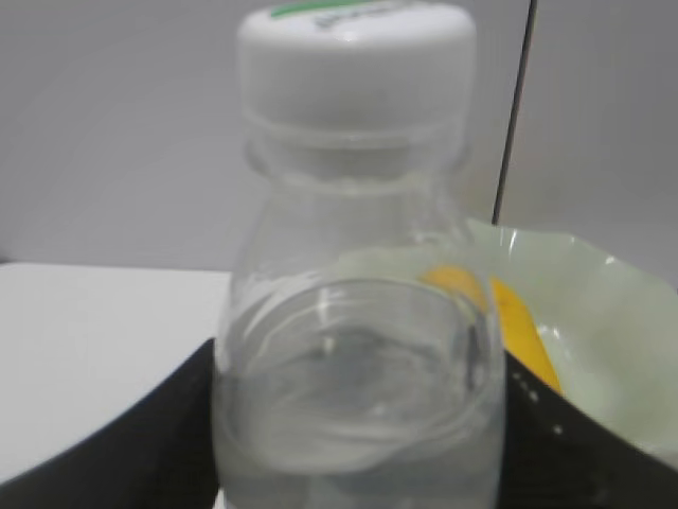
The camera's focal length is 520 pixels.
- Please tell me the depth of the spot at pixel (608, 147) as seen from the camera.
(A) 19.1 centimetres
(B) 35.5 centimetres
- (B)
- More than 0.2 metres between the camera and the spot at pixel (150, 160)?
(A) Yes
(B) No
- (A)
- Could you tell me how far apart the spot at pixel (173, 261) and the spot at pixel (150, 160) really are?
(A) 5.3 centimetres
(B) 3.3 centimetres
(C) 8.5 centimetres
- (C)
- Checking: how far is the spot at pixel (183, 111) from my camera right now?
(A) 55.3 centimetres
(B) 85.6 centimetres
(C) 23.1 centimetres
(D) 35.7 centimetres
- (D)
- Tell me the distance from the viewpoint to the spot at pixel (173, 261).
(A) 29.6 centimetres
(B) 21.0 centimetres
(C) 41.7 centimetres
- (C)
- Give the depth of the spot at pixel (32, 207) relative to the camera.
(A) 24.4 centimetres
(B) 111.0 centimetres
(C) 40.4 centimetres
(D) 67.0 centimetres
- (C)
